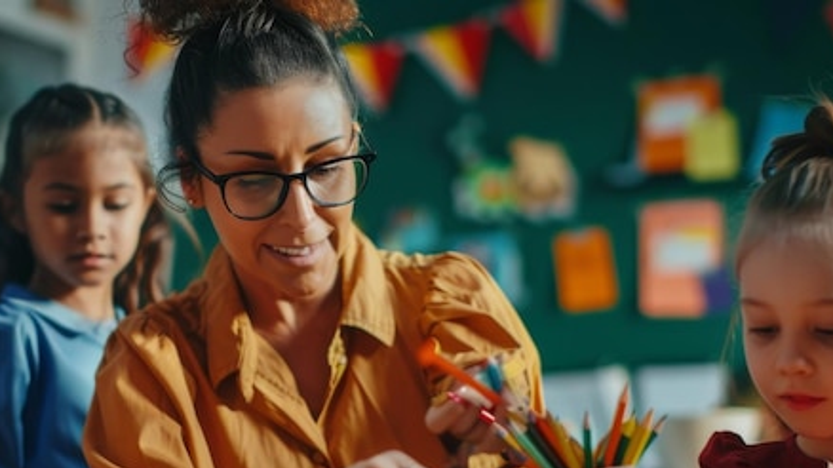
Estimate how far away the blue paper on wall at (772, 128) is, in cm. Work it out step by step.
Opposite edges: (790, 97), (756, 181)
Physical span ≈ 26.0 cm
Apparent span = √((790 − 756)² + (181 − 97)²) = 91 px
Focal length ≈ 1340 px
Depth = focal length × physical span ÷ apparent span = 1340 × 26.0 ÷ 91 = 382.9 cm
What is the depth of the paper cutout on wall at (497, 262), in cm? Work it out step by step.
Opposite edges: (451, 238), (524, 301)
Physical span ≈ 29.8 cm
Apparent span = √((524 − 451)² + (301 − 238)²) = 96 px
Depth = focal length × physical span ÷ apparent span = 1340 × 29.8 ÷ 96 = 416.0 cm
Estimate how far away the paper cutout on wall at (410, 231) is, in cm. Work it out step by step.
Opposite edges: (379, 238), (441, 238)
Physical span ≈ 19.4 cm
Apparent span = 441 − 379 = 62 px
Depth = focal length × physical span ÷ apparent span = 1340 × 19.4 ÷ 62 = 419.3 cm
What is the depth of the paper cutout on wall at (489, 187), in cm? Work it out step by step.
Opposite edges: (452, 193), (515, 193)
Physical span ≈ 19.5 cm
Apparent span = 515 − 452 = 63 px
Depth = focal length × physical span ÷ apparent span = 1340 × 19.5 ÷ 63 = 414.8 cm
